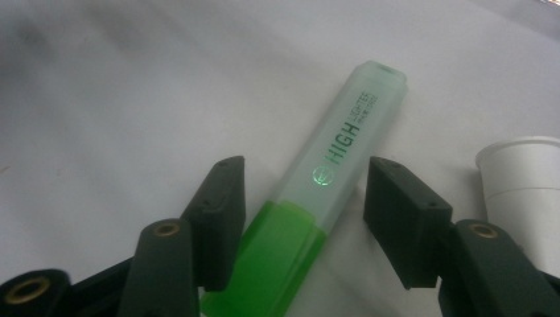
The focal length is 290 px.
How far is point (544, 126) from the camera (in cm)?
12.7
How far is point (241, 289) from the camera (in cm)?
8.1
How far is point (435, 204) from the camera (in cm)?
6.8
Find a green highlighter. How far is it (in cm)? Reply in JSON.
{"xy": [317, 198], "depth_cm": 9.5}
